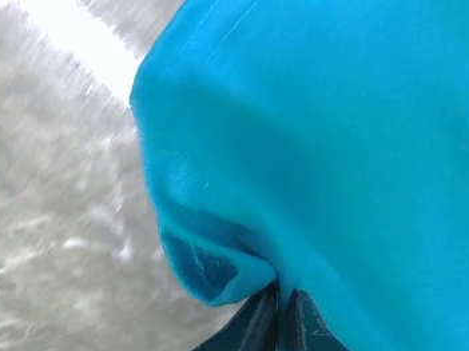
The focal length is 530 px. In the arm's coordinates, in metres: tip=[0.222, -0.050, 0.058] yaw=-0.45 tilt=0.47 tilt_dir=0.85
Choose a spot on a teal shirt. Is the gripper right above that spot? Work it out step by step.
Teal shirt: pixel (452, 127)
Spot straight below the gripper: (271, 240)
Error right in the picture ≈ 0.064 m
Error up in the picture ≈ 0.038 m
Picture right, in the arm's axes = (cos(yaw), sin(yaw)) = (cos(-0.45), sin(-0.45)) = (0.900, -0.435)
Picture up, in the arm's axes = (-sin(yaw), cos(yaw)) = (0.435, 0.900)
Move = error right × picture right + error up × picture up = 0.064 × (0.900, -0.435) + 0.038 × (0.435, 0.900) = (0.074, 0.006) m
Target = tip + move = (0.222, -0.050) + (0.074, 0.006) = (0.296, -0.044) m
Length of the move = √(0.074² + 0.006²) = 0.074 m
Lined up (within 0.02 m)? 0.074 ≥ 0.02, so no
